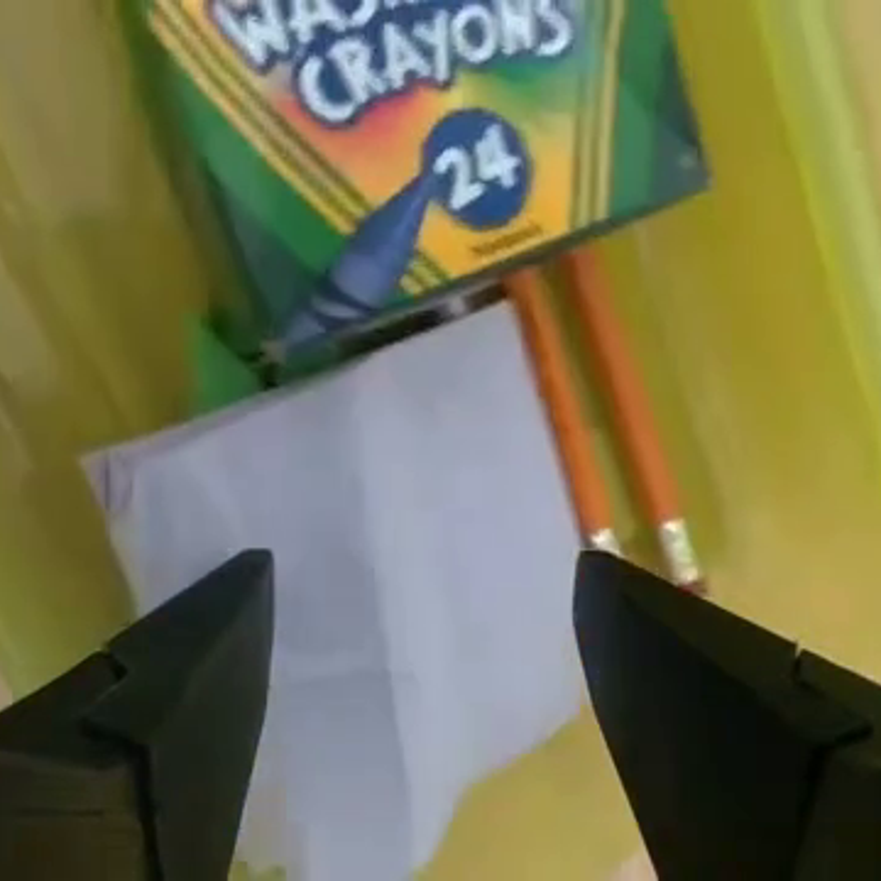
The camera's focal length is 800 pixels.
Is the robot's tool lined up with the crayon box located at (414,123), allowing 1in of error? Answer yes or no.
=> No.
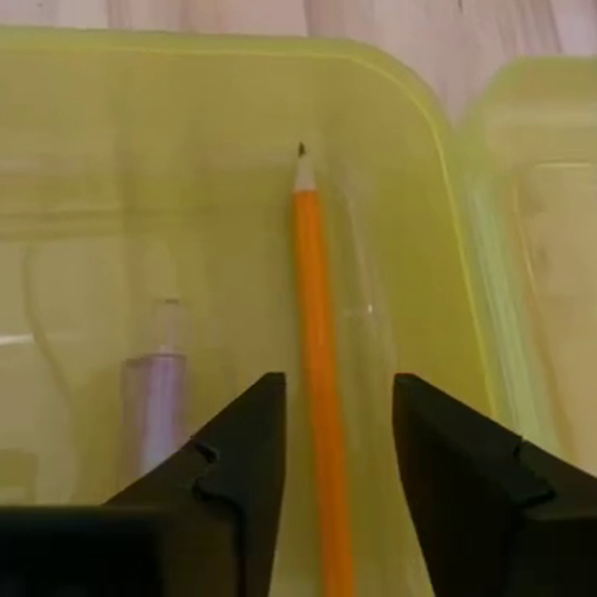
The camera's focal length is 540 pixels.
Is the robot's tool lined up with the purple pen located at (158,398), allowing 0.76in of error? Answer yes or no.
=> No.
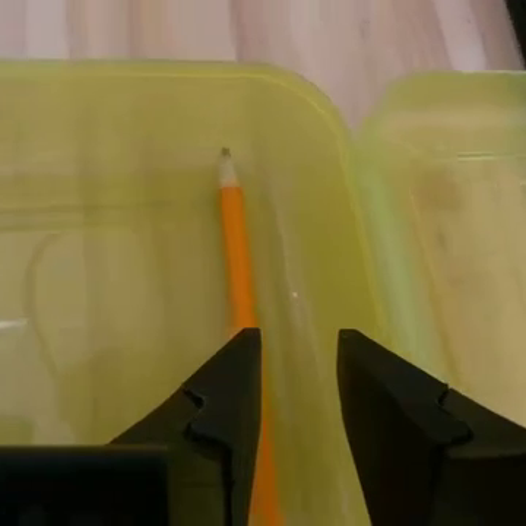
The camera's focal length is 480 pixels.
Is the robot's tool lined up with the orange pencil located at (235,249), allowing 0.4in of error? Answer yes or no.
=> No.
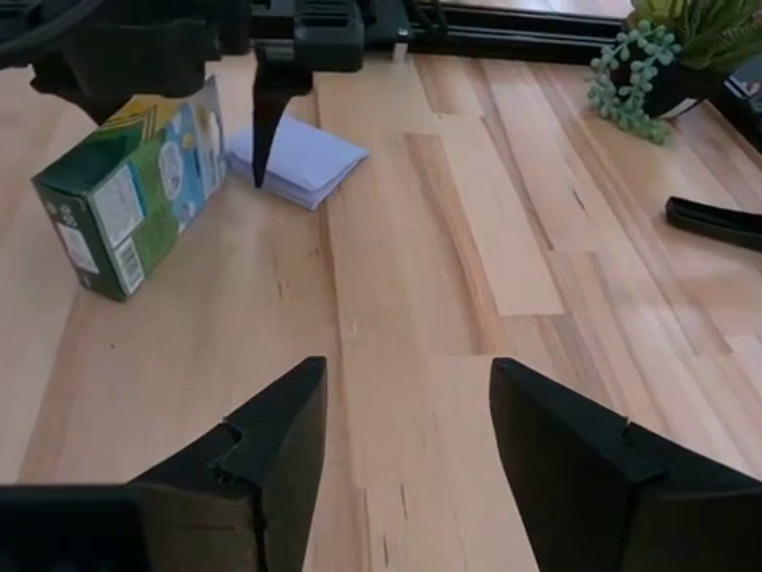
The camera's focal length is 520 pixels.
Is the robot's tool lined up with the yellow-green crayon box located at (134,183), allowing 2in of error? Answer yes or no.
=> No.
